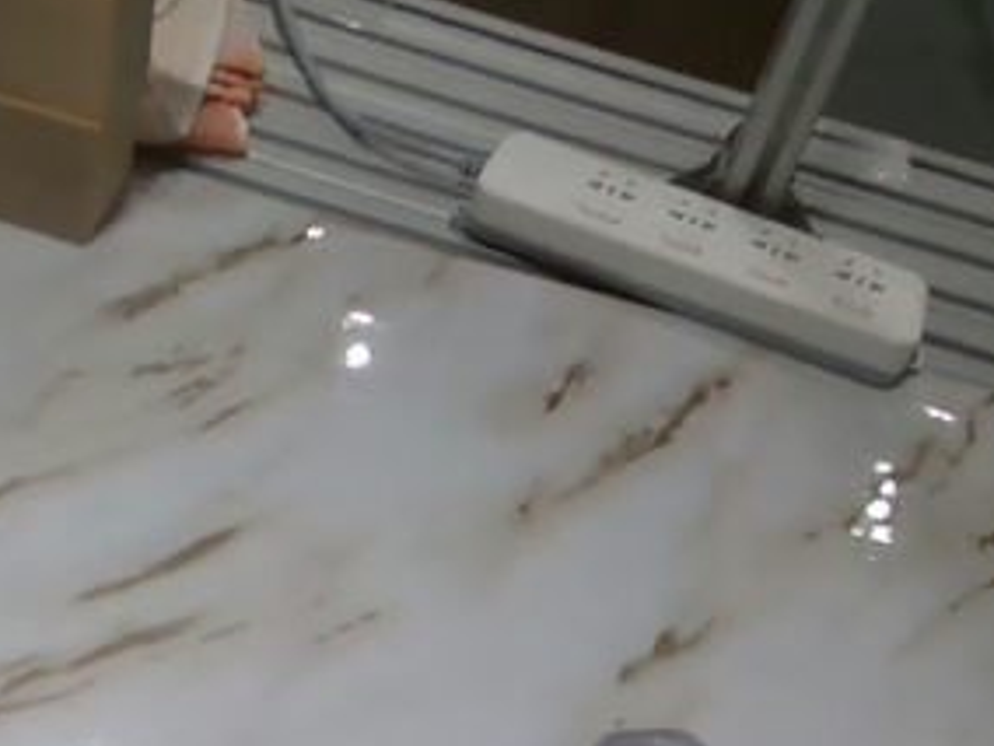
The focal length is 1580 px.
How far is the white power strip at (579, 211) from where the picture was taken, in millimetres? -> 754 millimetres
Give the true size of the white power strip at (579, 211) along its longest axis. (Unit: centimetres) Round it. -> 22 centimetres
